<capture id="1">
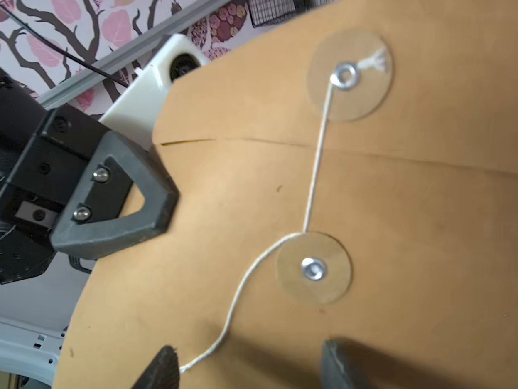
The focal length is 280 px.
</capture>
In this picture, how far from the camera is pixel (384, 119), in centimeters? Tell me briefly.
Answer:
Approximately 8.4 cm.
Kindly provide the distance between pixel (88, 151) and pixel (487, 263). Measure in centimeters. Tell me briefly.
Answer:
Looks like 17.7 cm.
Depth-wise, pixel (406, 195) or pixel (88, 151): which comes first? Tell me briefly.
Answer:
pixel (406, 195)
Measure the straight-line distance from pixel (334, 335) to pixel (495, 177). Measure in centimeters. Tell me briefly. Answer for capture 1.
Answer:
Around 6.1 cm, point to point.
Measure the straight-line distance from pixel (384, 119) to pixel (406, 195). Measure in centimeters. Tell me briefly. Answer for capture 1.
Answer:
~2.2 cm
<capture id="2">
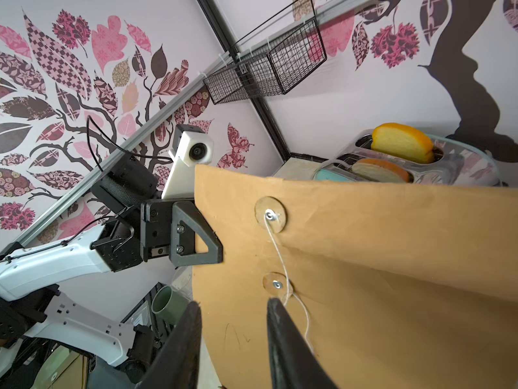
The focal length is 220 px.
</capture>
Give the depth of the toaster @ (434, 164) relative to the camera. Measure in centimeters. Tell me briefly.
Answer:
About 37.6 cm.
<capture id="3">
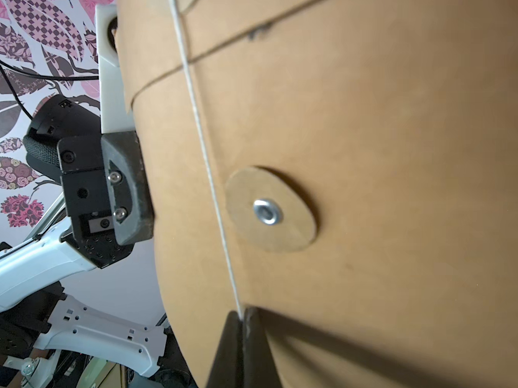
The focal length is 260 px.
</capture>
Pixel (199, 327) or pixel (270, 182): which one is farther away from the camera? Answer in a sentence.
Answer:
Pixel (199, 327) lies farther out.
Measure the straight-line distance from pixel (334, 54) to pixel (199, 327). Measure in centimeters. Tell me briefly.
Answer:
Best guess: 12.4 cm.
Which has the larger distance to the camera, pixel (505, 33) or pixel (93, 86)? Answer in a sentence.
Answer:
That's pixel (93, 86).
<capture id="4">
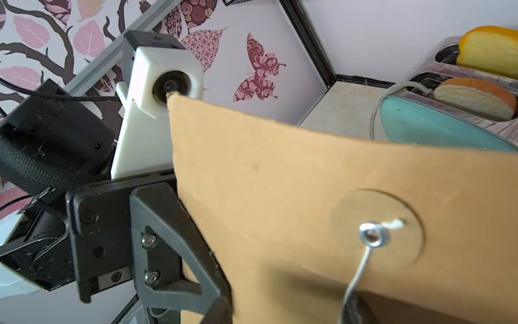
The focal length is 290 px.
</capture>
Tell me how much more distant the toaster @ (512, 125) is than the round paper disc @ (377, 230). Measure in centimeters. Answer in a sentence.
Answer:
My estimate is 21.2 cm.
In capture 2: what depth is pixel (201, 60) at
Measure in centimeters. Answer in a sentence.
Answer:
I'd say 73.0 cm.
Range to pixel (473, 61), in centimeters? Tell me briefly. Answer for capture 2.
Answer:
Roughly 41.0 cm.
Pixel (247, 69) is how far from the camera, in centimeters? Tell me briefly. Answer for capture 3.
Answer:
Roughly 5.2 cm.
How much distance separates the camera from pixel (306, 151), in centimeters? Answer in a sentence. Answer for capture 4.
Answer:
It's about 8.5 cm away.
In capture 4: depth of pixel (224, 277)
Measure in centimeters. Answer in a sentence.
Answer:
It's roughly 14.0 cm from the lens.
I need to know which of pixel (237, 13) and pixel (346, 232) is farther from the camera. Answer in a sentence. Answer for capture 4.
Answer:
Pixel (237, 13) is deeper.
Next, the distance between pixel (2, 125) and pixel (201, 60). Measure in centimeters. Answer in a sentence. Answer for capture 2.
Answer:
I'd say 59.5 cm.
